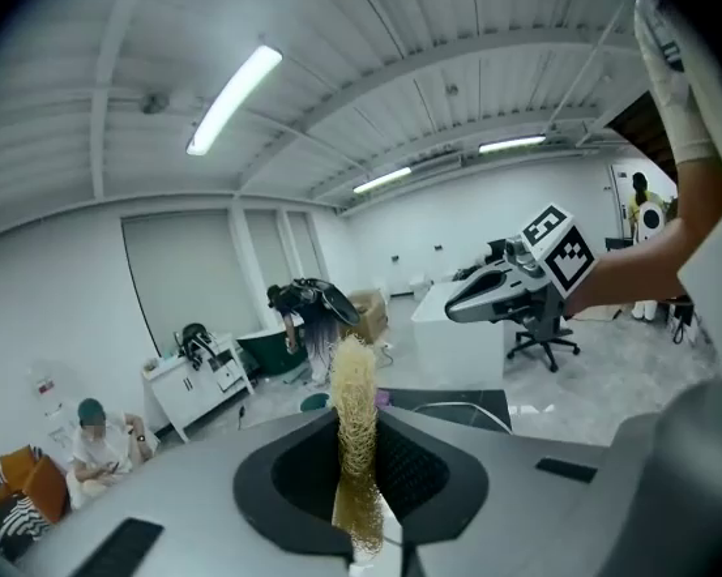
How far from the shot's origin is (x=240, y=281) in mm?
2740

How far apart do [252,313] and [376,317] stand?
1966 millimetres

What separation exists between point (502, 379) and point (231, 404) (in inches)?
110.67

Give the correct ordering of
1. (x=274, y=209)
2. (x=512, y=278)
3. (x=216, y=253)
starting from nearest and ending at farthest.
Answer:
(x=512, y=278) < (x=216, y=253) < (x=274, y=209)

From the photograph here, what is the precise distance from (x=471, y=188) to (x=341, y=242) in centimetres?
328.4

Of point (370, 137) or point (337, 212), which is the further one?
point (337, 212)

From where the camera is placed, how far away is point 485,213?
147.78 inches

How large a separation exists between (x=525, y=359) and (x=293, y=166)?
151.32 inches

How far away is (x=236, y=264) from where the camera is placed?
2.727 metres

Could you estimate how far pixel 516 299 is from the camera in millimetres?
194

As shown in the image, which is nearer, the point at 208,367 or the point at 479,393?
the point at 479,393

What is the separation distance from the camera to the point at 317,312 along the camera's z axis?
1800mm

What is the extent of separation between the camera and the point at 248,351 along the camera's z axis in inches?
86.52

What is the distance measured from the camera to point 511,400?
3.721 feet

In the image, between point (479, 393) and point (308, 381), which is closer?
point (479, 393)

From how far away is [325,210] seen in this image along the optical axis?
4.695m

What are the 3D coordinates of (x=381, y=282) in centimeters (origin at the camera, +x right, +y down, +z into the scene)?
(56.8, -16.3, 532.4)

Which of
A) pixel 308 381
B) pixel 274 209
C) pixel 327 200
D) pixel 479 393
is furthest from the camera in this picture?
pixel 327 200

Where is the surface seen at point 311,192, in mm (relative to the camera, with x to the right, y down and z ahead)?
(-1014, -2031, 3863)

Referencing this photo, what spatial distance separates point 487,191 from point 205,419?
5.951 meters

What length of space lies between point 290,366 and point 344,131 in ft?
10.671

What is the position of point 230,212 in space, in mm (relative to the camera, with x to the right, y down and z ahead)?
(-2017, -1244, 2638)

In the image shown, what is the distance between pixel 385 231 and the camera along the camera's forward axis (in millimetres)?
4914
